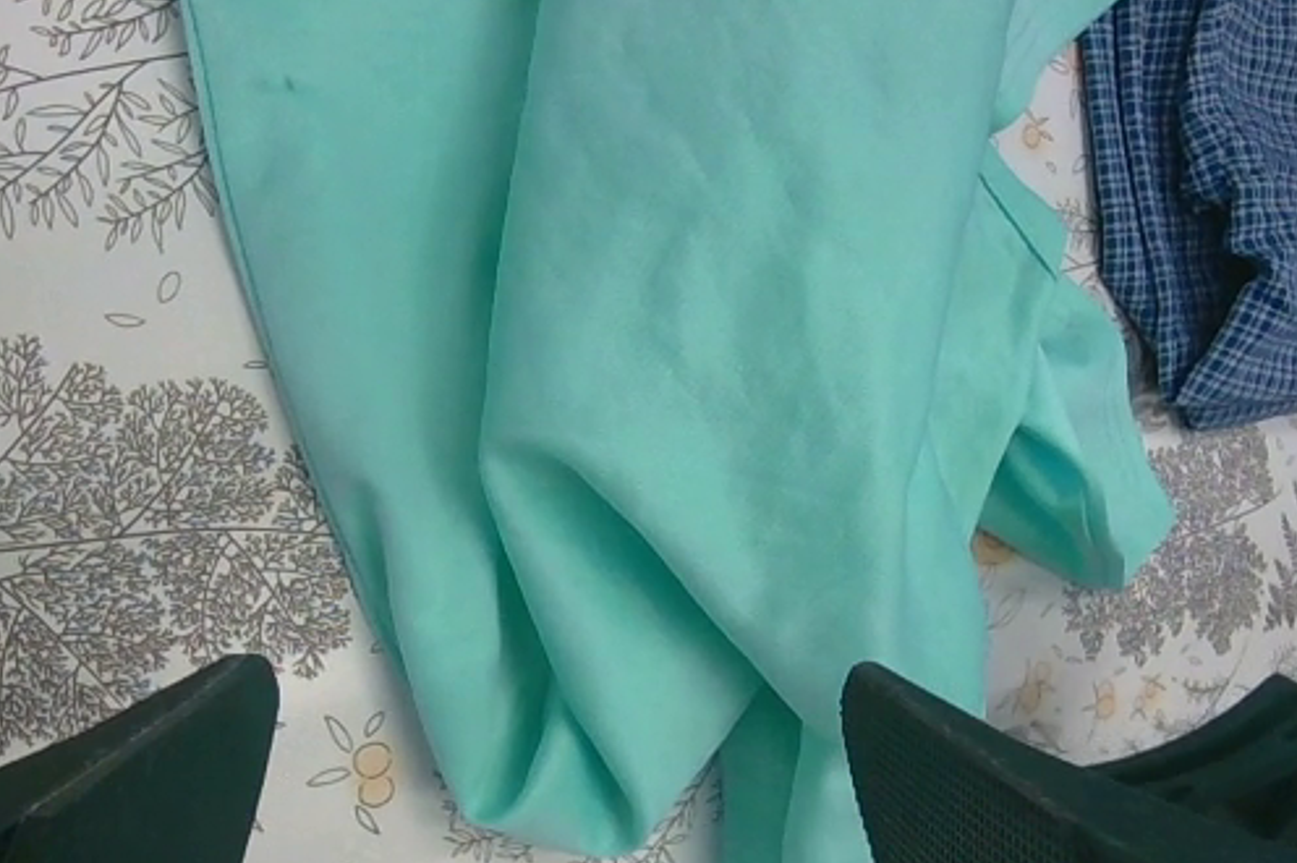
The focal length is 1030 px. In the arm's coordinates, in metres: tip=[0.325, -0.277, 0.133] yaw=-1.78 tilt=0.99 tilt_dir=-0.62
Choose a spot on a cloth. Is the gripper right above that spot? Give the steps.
Cloth: pixel (660, 409)
Where the gripper would land: (313, 636)
Gap right in the picture ≈ 0.059 m
Gap up in the picture ≈ 0.051 m
Picture right, in the arm's axes = (cos(yaw), sin(yaw)) = (cos(-1.78), sin(-1.78)) = (-0.208, -0.978)
Picture up, in the arm's axes = (-sin(yaw), cos(yaw)) = (0.978, -0.208)
Move = gap right × picture right + gap up × picture up = 0.059 × (-0.208, -0.978) + 0.051 × (0.978, -0.208) = (0.038, -0.068) m
Target = tip + move = (0.325, -0.277) + (0.038, -0.068) = (0.363, -0.345) m
Distance to move = √(0.038² + (-0.068)²) = 0.078 m
Lined up (within 0.02 m)? 0.078 ≥ 0.02, so no
